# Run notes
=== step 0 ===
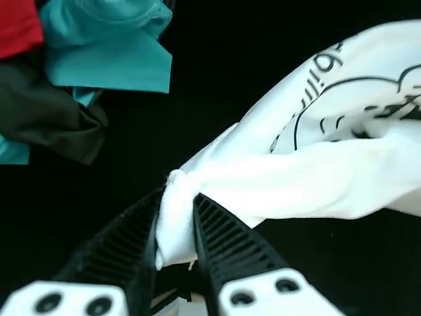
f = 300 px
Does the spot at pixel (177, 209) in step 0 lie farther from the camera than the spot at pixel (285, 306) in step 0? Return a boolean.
True
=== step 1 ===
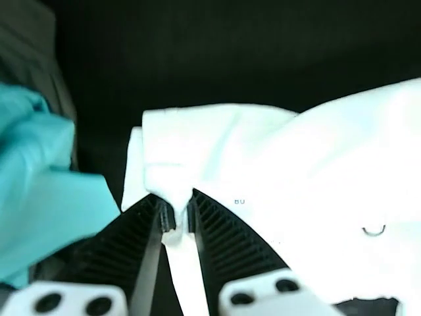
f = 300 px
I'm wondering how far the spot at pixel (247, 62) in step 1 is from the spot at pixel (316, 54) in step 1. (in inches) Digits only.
1.5
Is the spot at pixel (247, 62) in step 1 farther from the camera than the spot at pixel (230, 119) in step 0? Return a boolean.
False
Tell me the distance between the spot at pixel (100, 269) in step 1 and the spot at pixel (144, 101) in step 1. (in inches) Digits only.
4.7
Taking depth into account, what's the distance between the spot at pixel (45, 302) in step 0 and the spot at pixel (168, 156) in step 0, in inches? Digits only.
9.9
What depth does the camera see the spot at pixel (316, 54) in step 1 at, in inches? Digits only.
6.7
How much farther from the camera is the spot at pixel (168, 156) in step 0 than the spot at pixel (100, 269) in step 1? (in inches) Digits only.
9.2
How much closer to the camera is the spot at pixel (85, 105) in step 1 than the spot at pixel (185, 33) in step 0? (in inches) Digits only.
4.8
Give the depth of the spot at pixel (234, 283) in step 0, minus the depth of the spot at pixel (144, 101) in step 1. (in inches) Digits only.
-4.2
